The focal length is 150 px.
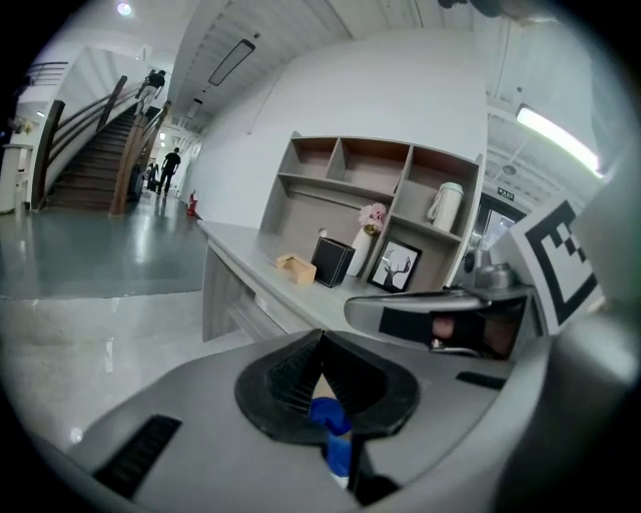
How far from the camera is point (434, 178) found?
490mm

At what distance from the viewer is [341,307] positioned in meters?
0.322

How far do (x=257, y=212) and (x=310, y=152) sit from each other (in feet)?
2.048

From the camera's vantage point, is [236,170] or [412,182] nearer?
[412,182]

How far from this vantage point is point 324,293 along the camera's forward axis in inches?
14.33

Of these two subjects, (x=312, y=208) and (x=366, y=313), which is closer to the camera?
(x=366, y=313)

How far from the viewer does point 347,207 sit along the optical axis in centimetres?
69.2

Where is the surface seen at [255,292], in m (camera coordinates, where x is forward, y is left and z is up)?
(0.398, 0.176, -0.100)

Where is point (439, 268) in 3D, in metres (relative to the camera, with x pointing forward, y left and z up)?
(0.499, -0.471, -0.046)

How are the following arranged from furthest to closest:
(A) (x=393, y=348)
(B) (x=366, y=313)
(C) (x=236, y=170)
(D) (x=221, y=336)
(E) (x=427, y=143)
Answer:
(C) (x=236, y=170) → (D) (x=221, y=336) → (E) (x=427, y=143) → (B) (x=366, y=313) → (A) (x=393, y=348)

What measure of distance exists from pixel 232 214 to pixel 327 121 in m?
1.188

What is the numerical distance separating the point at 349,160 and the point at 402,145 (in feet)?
0.944

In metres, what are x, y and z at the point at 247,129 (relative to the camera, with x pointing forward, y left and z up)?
(1.340, 0.817, 1.461)

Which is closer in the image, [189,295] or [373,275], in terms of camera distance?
[373,275]

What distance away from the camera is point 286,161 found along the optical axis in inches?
29.43

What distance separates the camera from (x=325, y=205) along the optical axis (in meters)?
0.752

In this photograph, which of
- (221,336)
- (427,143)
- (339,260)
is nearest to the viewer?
(339,260)

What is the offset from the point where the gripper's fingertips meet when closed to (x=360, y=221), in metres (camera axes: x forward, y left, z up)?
(0.439, -0.147, 0.183)

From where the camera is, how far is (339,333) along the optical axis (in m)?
0.101

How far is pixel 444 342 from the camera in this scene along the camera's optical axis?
0.065m

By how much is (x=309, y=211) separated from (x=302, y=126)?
710 mm

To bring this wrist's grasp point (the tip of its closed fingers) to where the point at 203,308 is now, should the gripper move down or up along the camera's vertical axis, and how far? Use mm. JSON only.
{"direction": "down", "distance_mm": 219}

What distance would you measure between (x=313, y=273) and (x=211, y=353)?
0.849 metres

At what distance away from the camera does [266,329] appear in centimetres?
71.6

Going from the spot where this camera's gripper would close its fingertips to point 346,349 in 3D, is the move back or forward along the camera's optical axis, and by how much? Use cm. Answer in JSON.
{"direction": "back", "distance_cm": 3.2}

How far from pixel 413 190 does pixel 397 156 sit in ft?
0.533

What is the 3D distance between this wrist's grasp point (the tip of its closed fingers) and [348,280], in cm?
44.1
